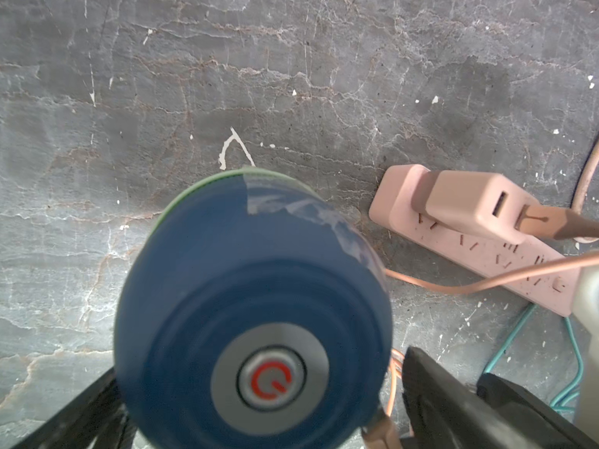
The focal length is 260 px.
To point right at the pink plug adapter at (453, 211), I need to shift 9.9 centimeters to the right and 2.9 centimeters up.
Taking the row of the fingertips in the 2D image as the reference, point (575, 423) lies below it.
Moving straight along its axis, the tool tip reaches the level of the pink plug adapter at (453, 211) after 6.7 centimeters.
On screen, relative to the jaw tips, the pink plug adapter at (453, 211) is higher.
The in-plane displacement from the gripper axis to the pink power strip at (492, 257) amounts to 16.8 centimeters to the right and 2.6 centimeters down.
